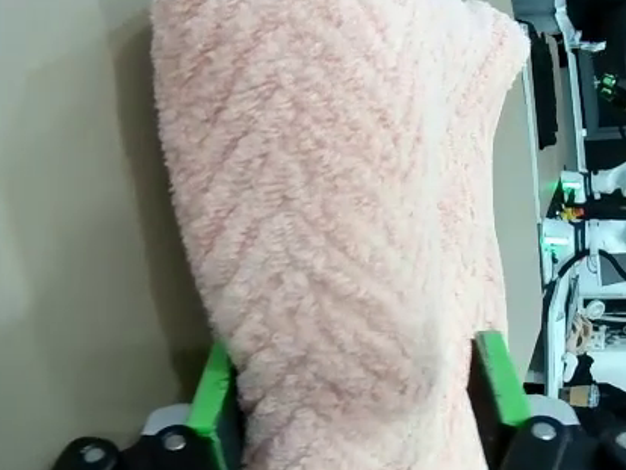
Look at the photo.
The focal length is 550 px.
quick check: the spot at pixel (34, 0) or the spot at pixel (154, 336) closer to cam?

spot at pixel (34, 0)

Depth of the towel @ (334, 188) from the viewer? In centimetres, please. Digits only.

11.7

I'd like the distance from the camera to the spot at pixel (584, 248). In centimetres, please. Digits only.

164.4

